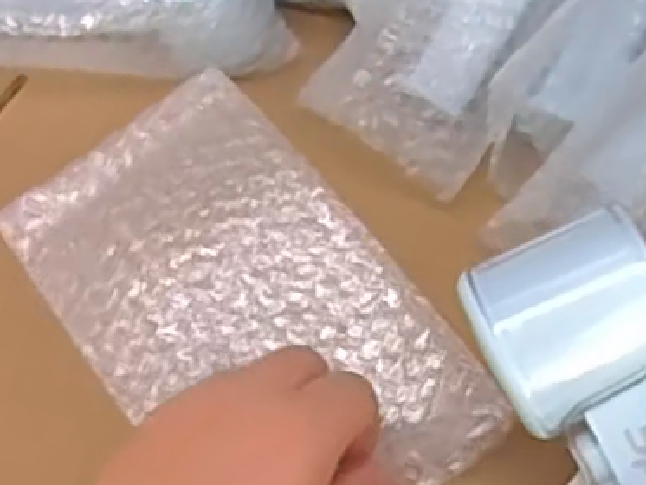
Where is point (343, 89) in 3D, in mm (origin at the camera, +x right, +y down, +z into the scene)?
(9, -67, 431)

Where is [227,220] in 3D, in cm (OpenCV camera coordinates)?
(-3.9, -0.9, 42.1)

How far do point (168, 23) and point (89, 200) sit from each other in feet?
0.30

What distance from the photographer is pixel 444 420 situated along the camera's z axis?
0.38 meters

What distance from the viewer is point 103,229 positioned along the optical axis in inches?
17.15

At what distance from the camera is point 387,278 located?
405mm

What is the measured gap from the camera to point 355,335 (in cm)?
40.1

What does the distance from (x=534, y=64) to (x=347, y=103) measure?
0.268 ft

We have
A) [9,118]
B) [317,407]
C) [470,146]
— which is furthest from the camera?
[9,118]

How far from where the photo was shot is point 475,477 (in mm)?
393

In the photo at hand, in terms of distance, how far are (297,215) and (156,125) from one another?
83mm

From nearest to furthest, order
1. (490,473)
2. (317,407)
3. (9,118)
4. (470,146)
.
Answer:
(317,407), (490,473), (470,146), (9,118)

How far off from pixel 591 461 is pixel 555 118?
0.18 metres

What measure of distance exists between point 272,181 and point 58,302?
103mm

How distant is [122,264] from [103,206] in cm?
3.1

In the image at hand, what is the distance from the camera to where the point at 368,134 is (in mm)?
419

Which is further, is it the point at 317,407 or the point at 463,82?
the point at 463,82

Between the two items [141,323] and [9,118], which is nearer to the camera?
[141,323]

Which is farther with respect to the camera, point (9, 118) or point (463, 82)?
point (9, 118)

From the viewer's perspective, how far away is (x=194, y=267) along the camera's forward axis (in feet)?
1.36

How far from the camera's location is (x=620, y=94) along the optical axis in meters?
0.42

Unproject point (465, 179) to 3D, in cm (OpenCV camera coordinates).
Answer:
(6.3, -2.8, 43.6)

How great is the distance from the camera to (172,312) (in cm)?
40.9
